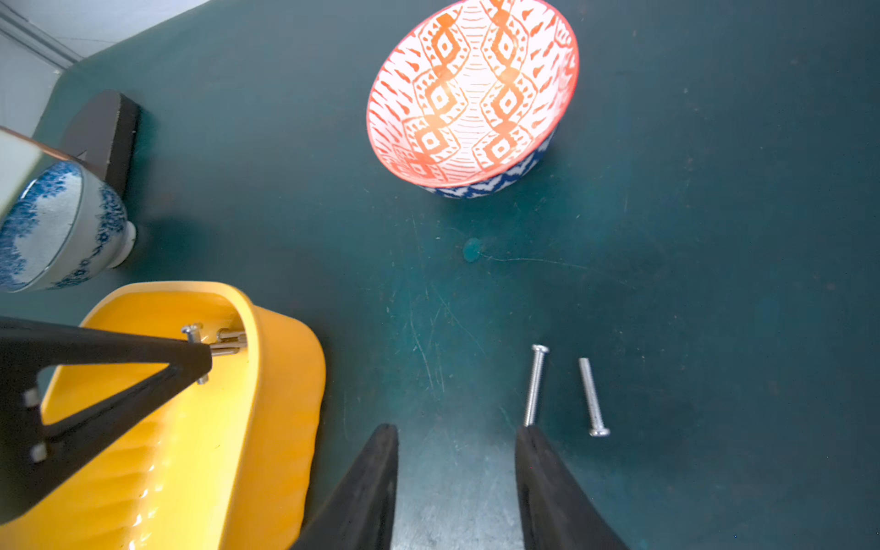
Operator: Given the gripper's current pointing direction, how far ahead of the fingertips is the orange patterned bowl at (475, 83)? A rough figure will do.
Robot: That'd be 0.18 metres.
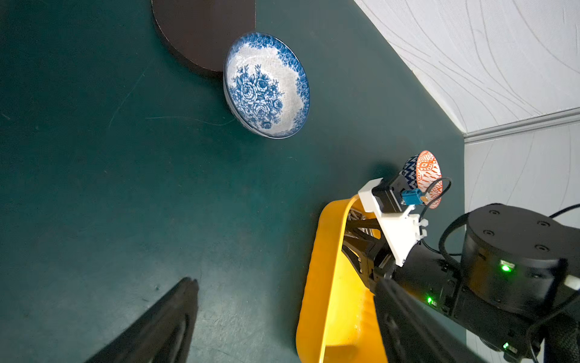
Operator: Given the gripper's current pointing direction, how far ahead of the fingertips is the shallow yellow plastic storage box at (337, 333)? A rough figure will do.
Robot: That'd be 0.12 metres.
